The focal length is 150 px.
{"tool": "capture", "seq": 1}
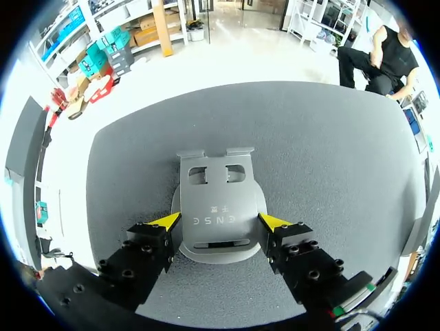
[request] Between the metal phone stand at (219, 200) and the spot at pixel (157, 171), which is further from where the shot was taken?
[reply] the spot at pixel (157, 171)
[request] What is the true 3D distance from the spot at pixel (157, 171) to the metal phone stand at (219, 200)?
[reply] 7 cm
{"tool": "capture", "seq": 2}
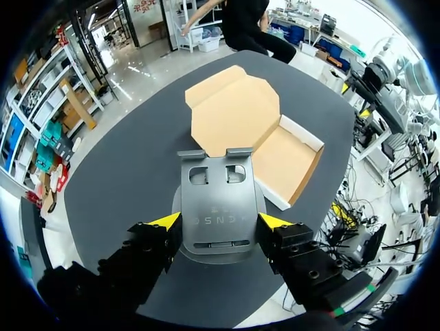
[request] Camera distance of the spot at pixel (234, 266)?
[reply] 23 cm
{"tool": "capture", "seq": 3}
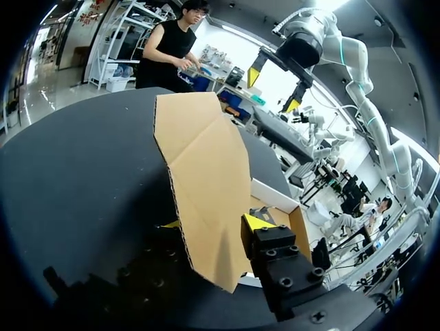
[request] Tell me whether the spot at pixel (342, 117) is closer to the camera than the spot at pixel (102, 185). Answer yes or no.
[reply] no
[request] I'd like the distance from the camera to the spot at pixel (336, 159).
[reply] 371 cm
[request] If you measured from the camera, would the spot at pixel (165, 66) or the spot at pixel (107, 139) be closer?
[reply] the spot at pixel (107, 139)
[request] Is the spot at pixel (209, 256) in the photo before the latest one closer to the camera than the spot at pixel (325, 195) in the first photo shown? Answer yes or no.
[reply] yes
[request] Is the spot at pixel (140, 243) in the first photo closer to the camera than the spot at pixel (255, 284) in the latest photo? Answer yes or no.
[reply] yes
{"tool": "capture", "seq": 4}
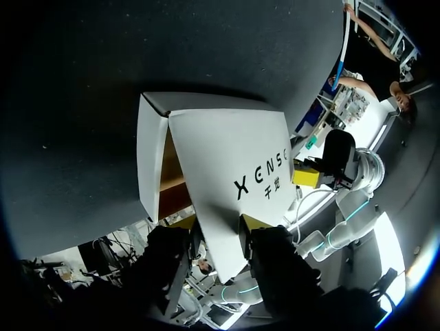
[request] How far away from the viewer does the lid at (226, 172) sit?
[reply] 11 cm
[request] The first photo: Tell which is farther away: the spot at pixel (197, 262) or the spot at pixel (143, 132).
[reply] the spot at pixel (143, 132)
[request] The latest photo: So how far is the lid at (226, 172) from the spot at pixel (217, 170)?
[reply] 1 cm
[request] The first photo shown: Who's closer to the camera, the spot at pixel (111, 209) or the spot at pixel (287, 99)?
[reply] the spot at pixel (111, 209)
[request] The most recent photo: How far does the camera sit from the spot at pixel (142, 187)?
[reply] 14 cm
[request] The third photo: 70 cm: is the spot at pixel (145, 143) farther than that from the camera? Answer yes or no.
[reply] no
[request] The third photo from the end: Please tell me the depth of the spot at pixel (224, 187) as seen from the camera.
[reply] 10 cm
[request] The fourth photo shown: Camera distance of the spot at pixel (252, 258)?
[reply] 7 cm
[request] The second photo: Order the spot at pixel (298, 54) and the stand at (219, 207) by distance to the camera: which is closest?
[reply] the stand at (219, 207)
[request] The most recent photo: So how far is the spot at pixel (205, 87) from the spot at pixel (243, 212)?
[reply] 12 cm
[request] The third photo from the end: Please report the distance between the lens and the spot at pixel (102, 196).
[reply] 30 cm
